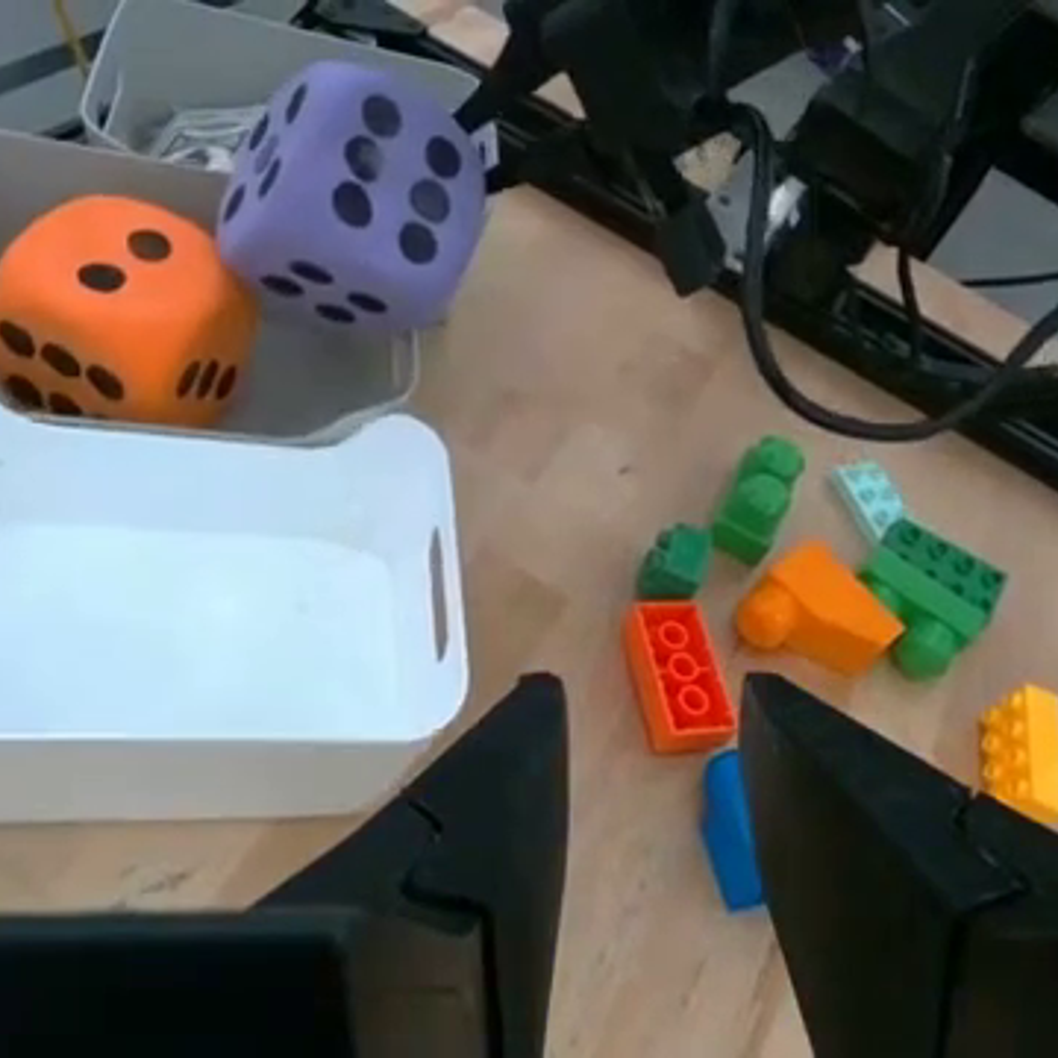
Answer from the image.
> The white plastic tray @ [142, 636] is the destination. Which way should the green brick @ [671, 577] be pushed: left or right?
left
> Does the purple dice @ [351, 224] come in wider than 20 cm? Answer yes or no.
no
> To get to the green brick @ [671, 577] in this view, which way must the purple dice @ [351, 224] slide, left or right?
right
